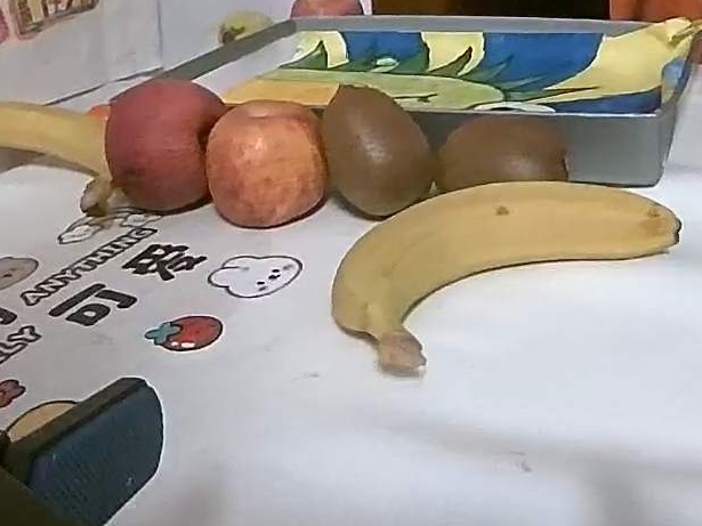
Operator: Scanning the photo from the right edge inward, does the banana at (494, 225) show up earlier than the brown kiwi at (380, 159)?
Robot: yes
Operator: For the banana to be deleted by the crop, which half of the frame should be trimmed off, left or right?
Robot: right
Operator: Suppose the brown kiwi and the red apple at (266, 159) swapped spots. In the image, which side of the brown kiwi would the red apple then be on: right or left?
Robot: right
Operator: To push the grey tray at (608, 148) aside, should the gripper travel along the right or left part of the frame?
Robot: right
